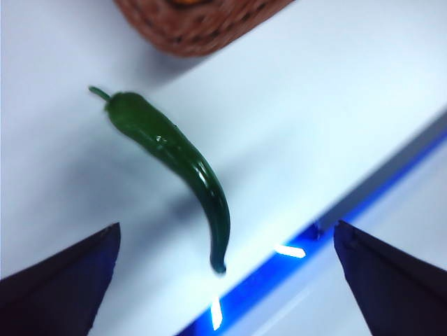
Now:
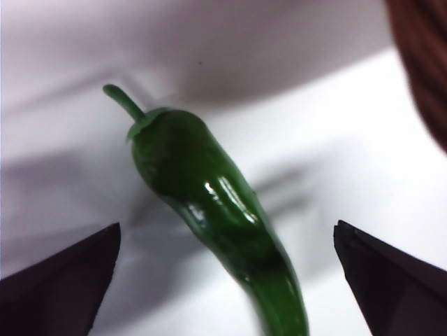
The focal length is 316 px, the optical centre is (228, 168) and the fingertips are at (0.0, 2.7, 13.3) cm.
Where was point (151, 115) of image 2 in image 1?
[112, 96]
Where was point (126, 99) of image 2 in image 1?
[101, 92]
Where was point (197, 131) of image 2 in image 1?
[138, 100]
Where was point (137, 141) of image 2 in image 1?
[109, 110]
